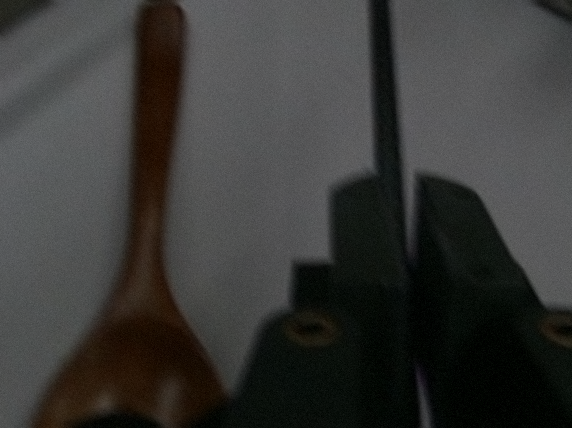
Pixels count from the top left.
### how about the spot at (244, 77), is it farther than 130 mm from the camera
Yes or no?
yes

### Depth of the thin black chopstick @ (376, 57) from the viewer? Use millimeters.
123

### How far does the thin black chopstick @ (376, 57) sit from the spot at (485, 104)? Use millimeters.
109

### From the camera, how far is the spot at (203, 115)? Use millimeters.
202

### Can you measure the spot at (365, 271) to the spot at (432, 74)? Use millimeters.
160

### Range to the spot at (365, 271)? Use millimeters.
80

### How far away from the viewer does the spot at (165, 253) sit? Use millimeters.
173

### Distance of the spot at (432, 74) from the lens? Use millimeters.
223

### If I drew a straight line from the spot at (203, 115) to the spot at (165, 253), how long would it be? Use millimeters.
50

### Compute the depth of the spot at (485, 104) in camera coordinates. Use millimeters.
218

